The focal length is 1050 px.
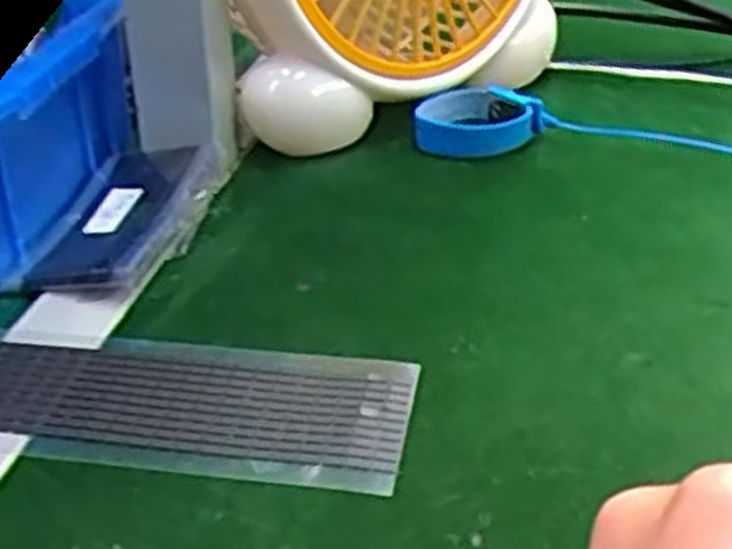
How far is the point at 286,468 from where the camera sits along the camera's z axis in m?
0.34

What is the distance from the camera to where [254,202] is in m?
0.50

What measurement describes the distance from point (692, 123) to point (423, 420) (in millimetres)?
324

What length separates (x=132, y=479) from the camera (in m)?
0.34

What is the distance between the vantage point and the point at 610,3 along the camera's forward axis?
0.67 meters

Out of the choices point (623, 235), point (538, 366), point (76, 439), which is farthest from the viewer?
point (623, 235)

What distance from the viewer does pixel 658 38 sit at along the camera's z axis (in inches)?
26.58

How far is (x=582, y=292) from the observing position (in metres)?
0.43

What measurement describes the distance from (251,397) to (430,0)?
1.136ft

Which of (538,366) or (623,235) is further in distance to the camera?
(623,235)

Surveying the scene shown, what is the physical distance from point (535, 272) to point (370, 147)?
150mm

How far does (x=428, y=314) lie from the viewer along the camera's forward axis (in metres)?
0.42

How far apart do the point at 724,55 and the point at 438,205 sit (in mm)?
277

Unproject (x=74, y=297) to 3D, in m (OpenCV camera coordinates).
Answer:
(-0.118, 0.009, 0.423)

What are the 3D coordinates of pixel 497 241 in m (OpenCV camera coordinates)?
(0.058, -0.015, 0.465)

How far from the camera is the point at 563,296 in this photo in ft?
1.39

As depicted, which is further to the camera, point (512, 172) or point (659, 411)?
point (512, 172)

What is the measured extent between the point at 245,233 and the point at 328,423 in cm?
14.2

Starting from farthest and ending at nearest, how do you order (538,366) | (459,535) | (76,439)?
1. (538,366)
2. (76,439)
3. (459,535)

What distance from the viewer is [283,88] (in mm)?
524

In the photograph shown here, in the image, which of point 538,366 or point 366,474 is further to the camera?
point 538,366

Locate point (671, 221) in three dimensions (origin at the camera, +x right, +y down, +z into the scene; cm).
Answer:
(14.0, -2.4, 48.1)

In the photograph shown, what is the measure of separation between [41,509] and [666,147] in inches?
13.99
